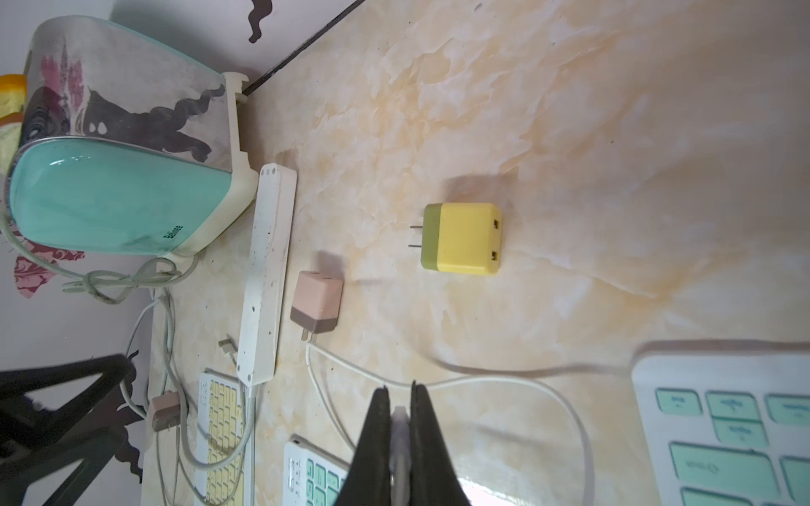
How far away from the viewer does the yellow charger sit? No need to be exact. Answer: Approx. 179 millimeters
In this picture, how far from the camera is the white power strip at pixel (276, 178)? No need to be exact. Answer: Approx. 309 millimeters
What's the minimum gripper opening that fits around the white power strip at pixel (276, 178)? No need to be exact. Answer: Approx. 45 millimeters
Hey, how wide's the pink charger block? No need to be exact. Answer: Approx. 44 millimeters
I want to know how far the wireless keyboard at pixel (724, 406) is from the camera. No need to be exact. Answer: Approx. 123 millimeters
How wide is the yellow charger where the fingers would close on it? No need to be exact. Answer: Approx. 50 millimeters
